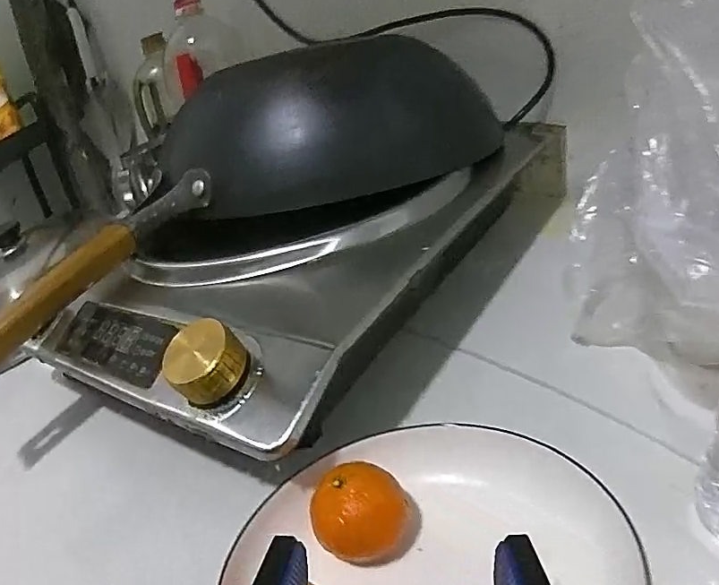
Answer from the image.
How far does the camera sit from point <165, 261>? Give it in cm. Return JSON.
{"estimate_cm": 35.5}
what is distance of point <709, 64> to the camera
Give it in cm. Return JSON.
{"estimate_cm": 20.7}
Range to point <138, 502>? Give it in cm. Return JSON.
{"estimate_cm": 29.7}
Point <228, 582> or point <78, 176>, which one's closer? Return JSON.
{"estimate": "point <228, 582>"}
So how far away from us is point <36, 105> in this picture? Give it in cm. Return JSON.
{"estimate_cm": 85.1}
